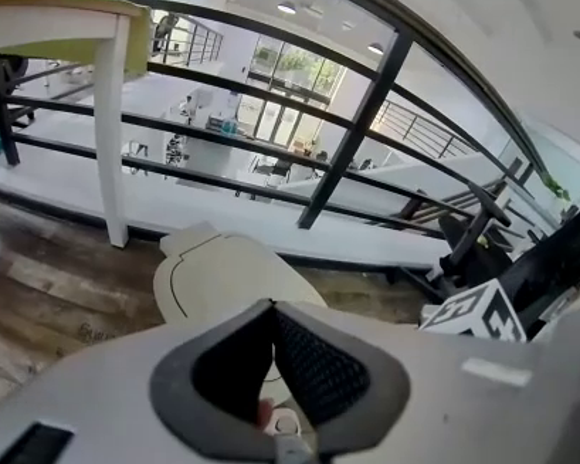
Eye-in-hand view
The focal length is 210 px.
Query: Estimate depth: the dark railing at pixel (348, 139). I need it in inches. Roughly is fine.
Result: about 27in
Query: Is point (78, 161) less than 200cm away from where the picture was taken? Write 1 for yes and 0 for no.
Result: 1
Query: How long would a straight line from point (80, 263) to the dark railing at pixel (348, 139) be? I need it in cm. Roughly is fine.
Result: about 103cm
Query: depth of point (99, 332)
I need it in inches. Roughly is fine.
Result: about 18in
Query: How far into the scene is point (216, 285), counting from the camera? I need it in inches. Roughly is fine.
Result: about 13in
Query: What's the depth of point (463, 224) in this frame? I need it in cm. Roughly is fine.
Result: about 81cm
